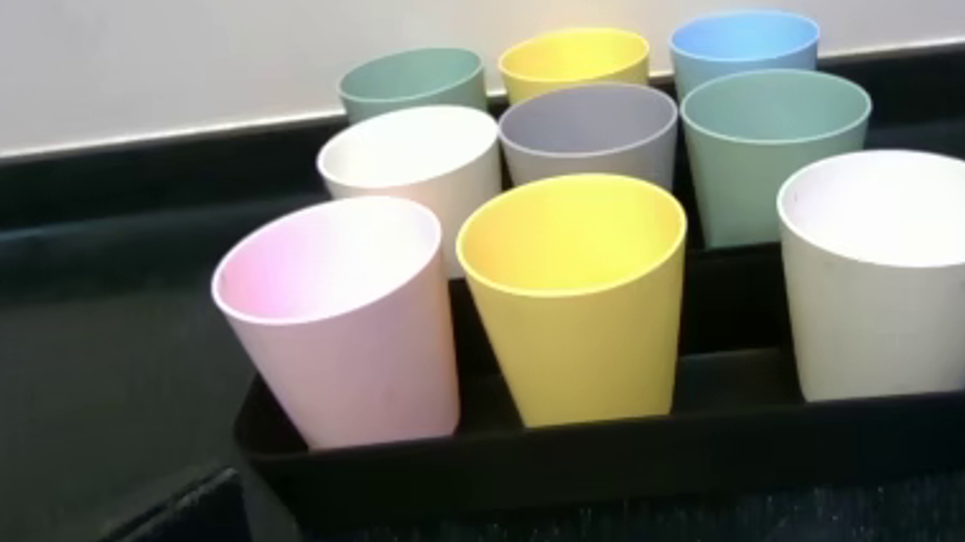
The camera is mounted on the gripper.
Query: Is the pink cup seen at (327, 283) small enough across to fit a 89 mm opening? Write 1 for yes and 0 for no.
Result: 1
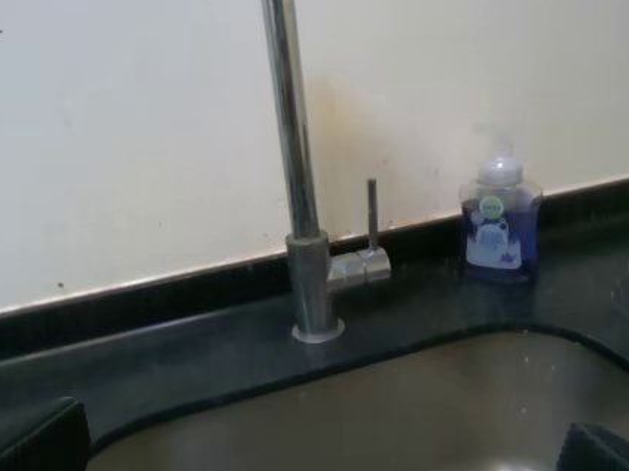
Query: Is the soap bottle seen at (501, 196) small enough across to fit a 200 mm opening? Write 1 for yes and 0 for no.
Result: 1
